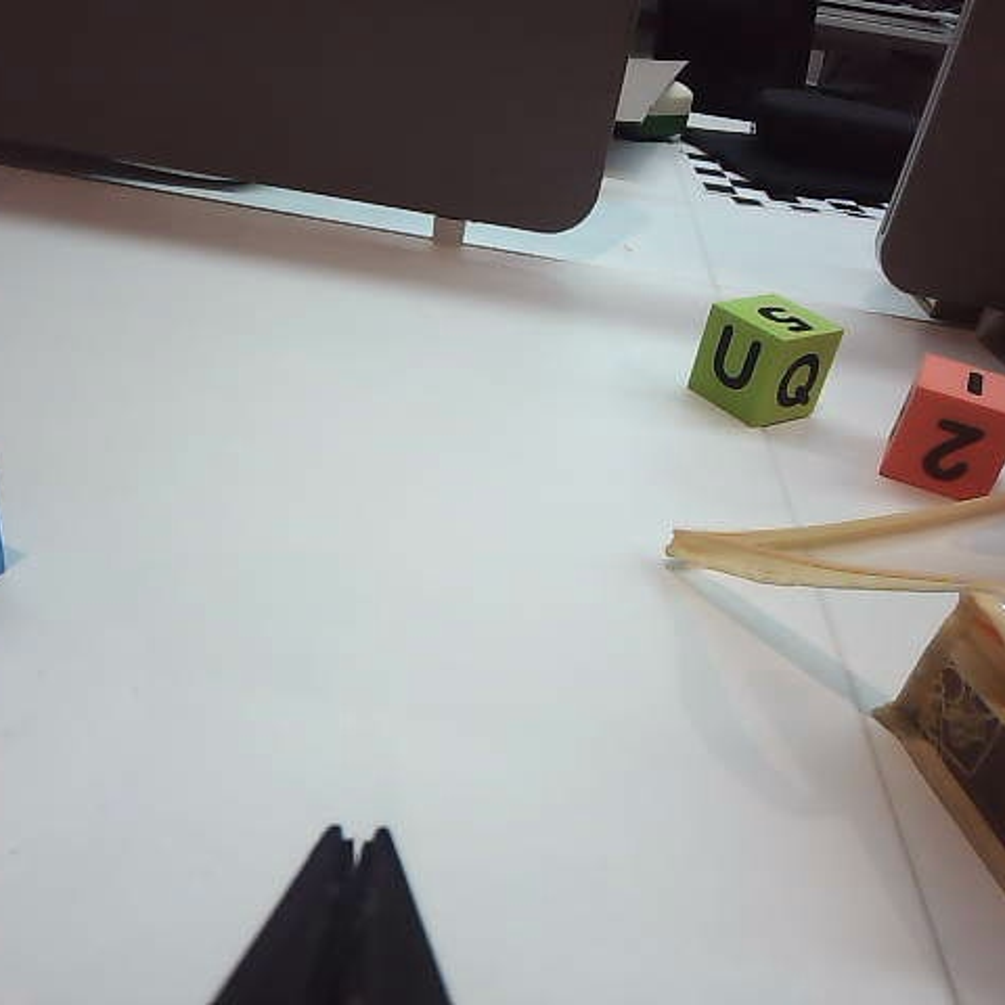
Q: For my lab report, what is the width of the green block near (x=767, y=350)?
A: Just about 0.070 m.
